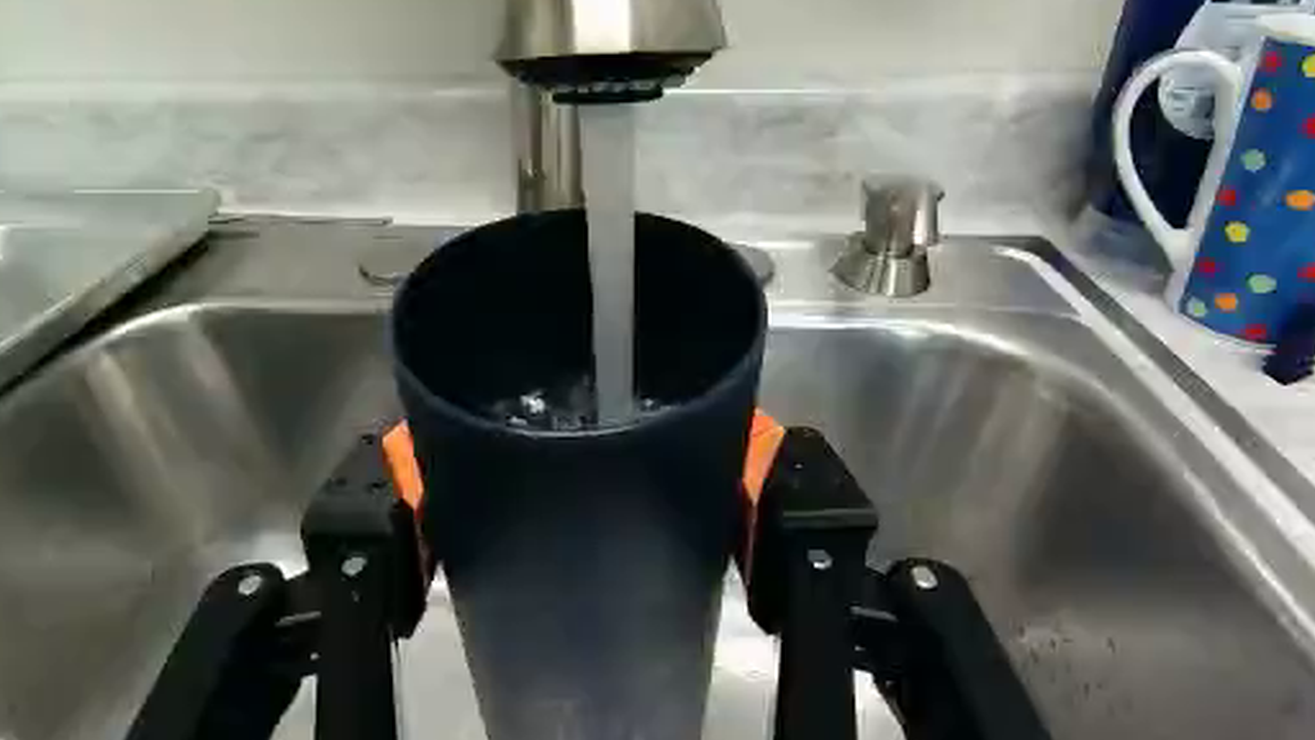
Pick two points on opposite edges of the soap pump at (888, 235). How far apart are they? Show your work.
Physical size ≈ 6.7 cm
Edge pixels: (876, 293), (901, 175)
Size in pixels = √((901 - 876)² + (293 - 175)²) = 121 px
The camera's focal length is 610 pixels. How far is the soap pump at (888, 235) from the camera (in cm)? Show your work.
Distance from the camera = focal length × physical size / size in pixels = 610 × 6.7 / 121 = 33.8 cm
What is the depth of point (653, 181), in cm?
43.6
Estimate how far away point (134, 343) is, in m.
0.359
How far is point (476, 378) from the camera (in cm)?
16.7
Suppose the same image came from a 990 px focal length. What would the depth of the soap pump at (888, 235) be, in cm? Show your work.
Distance from the camera = focal length × physical size / size in pixels = 990 × 6.7 / 121 = 54.8 cm
